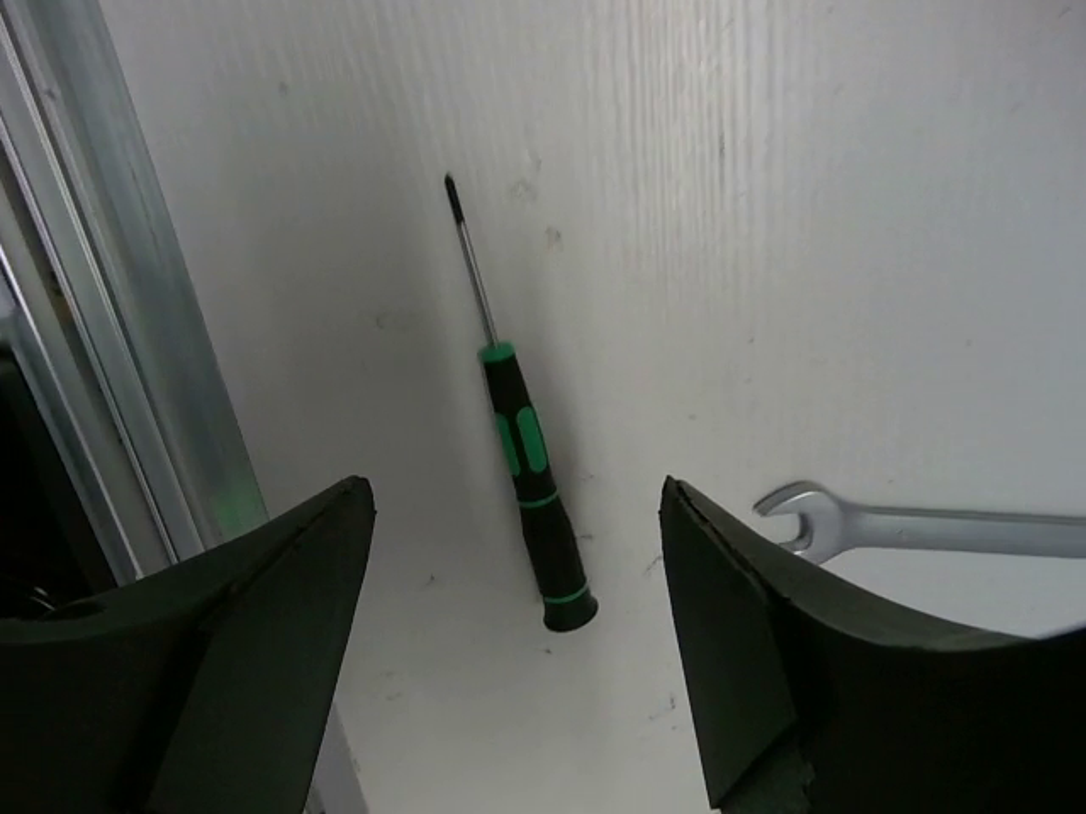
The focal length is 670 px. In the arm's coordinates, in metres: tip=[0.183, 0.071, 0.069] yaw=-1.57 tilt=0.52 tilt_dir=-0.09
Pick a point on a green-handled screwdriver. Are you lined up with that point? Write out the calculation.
Green-handled screwdriver: pixel (570, 606)
Spot straight below the gripper: (513, 409)
Gap right in the image ≈ 0.018 m
Gap up in the image ≈ -0.067 m
Image right, in the arm's axes = (cos(yaw), sin(yaw)) = (cos(-1.57), sin(-1.57)) = (0.001, -1.000)
Image up, in the arm's axes = (-sin(yaw), cos(yaw)) = (1.000, 0.001)
Move = gap right × image right + gap up × image up = 0.018 × (0.001, -1.000) + (-0.067) × (1.000, 0.001) = (-0.067, -0.018) m
Goal = tip + move = (0.183, 0.071) + (-0.067, -0.018) = (0.116, 0.053) m
Length of the move = √((-0.067)² + (-0.018)²) = 0.069 m
Lined up (within 0.02 m)? 0.069 ≥ 0.02, so no
